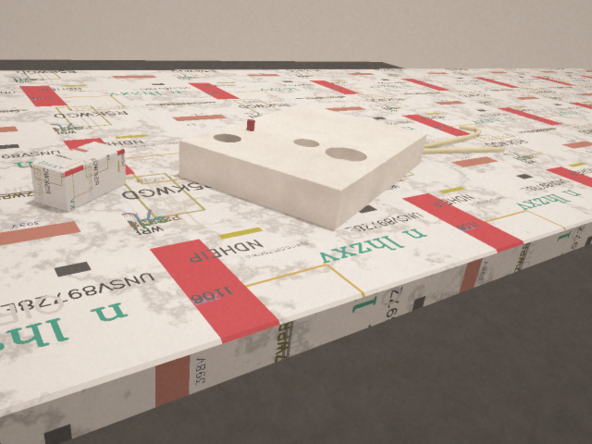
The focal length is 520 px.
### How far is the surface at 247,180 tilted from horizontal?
~90 deg

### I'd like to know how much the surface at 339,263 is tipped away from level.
~0 deg

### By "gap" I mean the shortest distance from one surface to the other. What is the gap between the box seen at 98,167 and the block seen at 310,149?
~2 inches

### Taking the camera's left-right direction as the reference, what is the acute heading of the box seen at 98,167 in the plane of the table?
~69 deg

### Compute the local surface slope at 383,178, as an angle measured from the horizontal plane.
~90 deg

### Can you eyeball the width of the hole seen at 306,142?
~1 inch

